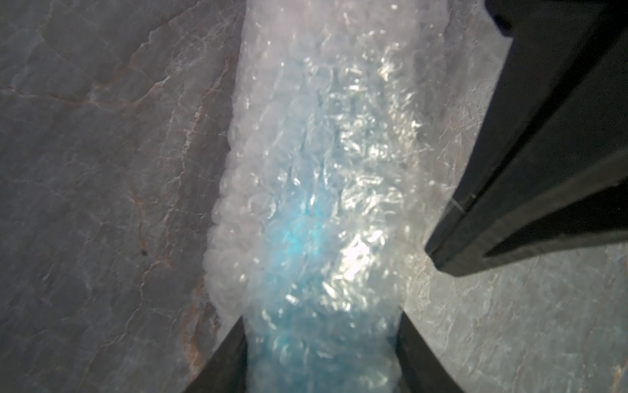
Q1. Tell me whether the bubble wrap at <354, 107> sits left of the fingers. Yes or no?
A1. no

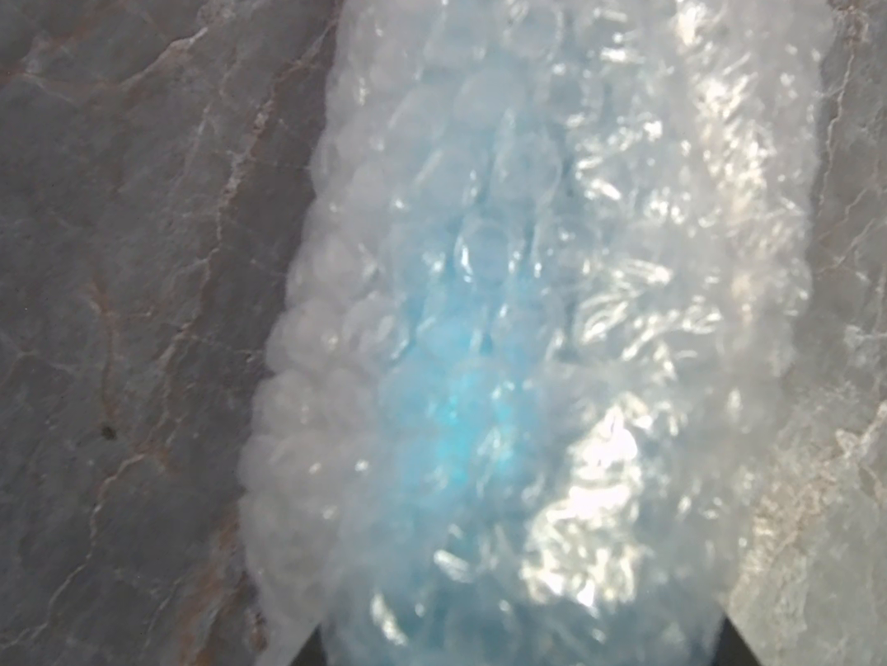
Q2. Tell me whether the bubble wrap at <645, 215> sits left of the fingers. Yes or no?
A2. no

